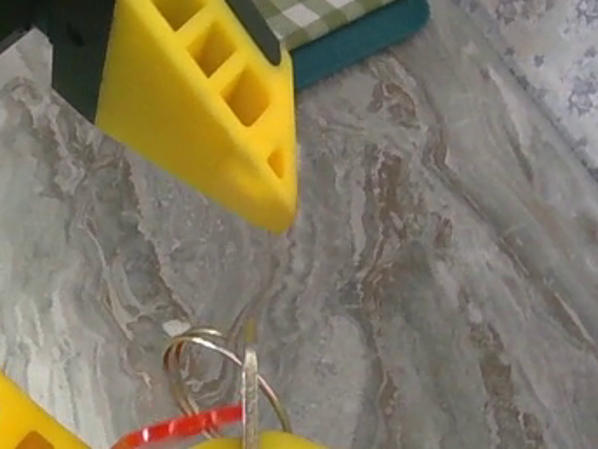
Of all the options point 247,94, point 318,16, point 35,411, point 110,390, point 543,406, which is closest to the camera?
point 35,411

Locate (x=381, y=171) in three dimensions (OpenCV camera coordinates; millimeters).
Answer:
(67, -44, 571)

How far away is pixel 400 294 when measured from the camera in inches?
20.63

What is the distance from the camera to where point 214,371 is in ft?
1.462

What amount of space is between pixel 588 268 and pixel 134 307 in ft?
1.284

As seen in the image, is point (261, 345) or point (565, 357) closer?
point (261, 345)

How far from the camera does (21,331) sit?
41.2 cm

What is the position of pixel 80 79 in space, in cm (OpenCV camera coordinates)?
(-5.4, -3.6, 16.5)

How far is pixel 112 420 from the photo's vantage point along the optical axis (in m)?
0.409

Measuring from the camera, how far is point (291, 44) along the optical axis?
1.915 ft

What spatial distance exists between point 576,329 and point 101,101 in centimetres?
50.0

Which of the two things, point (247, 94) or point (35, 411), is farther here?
point (247, 94)

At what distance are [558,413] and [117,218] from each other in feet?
1.173

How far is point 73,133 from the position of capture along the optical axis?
0.485 metres

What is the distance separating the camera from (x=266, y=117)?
14.8 cm

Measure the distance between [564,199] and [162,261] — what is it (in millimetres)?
376

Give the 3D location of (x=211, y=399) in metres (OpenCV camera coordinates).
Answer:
(-0.057, 0.113, 0.436)

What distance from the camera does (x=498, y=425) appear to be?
50.4cm

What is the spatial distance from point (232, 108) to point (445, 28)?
579 mm

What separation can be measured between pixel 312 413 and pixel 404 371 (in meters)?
0.080

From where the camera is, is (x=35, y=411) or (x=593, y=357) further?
(x=593, y=357)

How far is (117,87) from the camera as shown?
0.157 metres

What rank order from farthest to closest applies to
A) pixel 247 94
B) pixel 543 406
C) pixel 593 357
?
pixel 593 357
pixel 543 406
pixel 247 94
